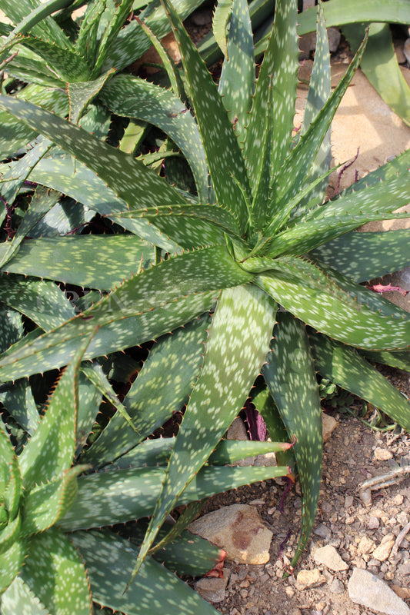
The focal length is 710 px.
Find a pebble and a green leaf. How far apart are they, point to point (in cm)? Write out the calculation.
Pebble: at (236, 533), depth: about 79.5 cm
Green leaf: at (213, 391), depth: about 73.5 cm
Difference across the image: about 16.7 cm
Depth difference = 79.5 - 73.5 = 6.0 cm
Total distance = sqrt(difference across the image^2 + depth difference^2) = sqrt(16.7^2 + 6.0^2) = 17.7 cm
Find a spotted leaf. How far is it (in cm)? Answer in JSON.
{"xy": [298, 410], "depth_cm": 77.7}
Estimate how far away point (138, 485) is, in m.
0.71
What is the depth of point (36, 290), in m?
0.81
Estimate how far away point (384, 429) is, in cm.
84.6
